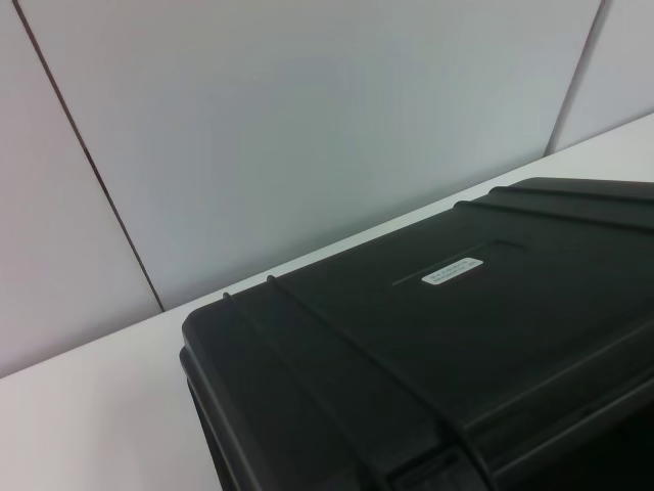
Prompt: What is the distance between the camera and the spot at pixel (64, 434)?
Response: Approx. 0.452 metres

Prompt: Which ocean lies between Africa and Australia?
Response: The Indian Ocean lies between Africa and Australia.

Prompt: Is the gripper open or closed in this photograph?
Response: No gripper is clearly visible.

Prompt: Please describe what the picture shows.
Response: The picture shows a black, ridged hard case with a small pale label on its lid, resting on a white surface in front of pale panels.

Prompt: Tell me if the pale panelled wall at (308, 123) is nearer to the camera than 0.2 metres.
Response: No

Prompt: Tell me the distance between the camera and the spot at pixel (126, 153).
Response: Approx. 0.400 metres

Prompt: between the spot at pixel (17, 336) and the spot at pixel (166, 141) which is further from camera
Response: The spot at pixel (17, 336)

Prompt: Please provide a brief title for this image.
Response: Black Hard Case Against Pale Panels

